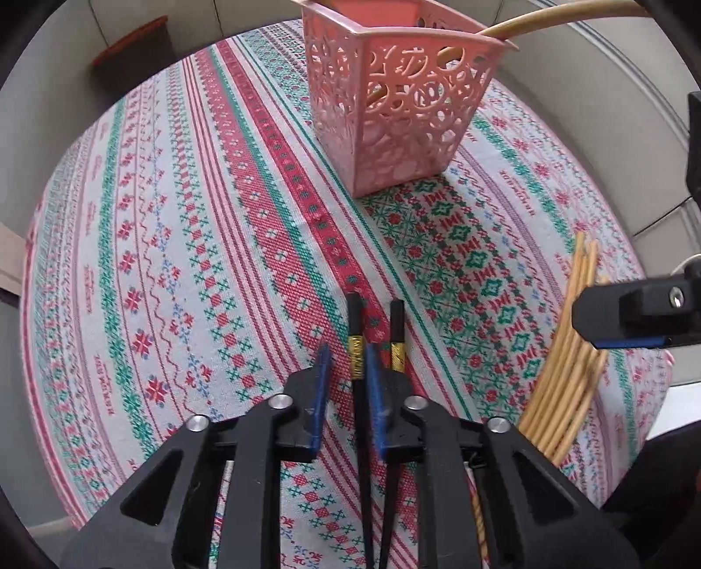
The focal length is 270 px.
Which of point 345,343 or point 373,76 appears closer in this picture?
point 373,76

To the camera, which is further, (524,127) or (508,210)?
(524,127)

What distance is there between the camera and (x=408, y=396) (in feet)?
0.28

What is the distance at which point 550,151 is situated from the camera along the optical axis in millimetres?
174

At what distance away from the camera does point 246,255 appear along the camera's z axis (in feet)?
0.43

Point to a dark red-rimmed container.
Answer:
(131,65)

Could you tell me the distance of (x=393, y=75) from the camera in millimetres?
81

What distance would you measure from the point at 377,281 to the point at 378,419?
2.78 inches

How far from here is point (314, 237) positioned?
5.37 inches

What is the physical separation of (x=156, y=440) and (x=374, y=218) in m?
0.17

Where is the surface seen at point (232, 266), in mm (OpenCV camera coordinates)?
(-60, -10, 130)

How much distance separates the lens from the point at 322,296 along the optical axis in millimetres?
128

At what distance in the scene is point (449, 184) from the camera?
0.15 m

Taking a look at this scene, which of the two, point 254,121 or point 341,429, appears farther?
point 254,121

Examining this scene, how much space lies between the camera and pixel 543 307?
13.1 cm

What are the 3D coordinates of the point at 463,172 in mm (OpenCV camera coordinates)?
(74, -75, 155)

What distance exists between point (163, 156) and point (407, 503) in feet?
0.90

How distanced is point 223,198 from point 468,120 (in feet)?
0.49

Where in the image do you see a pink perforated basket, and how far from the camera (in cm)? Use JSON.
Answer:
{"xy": [394, 101], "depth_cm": 9.6}
